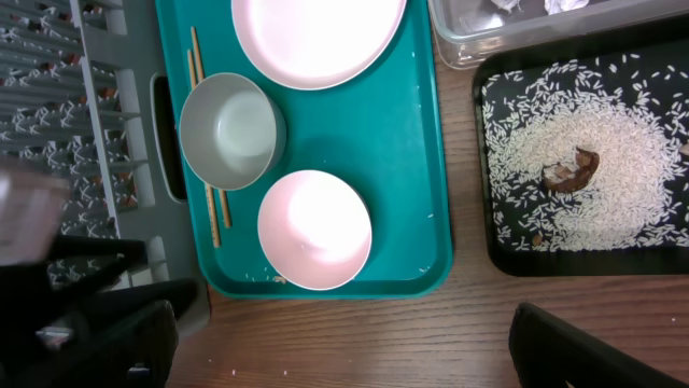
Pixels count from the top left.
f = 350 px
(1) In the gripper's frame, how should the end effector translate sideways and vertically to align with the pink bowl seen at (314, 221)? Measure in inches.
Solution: 1.2 to the left, 4.7 down
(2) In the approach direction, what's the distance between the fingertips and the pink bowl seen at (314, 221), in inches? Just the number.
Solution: 10.5
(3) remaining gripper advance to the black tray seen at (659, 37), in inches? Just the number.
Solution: 8.9
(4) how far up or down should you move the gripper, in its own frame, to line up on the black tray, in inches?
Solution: 2.7 up
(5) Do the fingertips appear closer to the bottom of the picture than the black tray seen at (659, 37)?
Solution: yes
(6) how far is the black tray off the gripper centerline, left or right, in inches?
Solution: 9.7 to the right
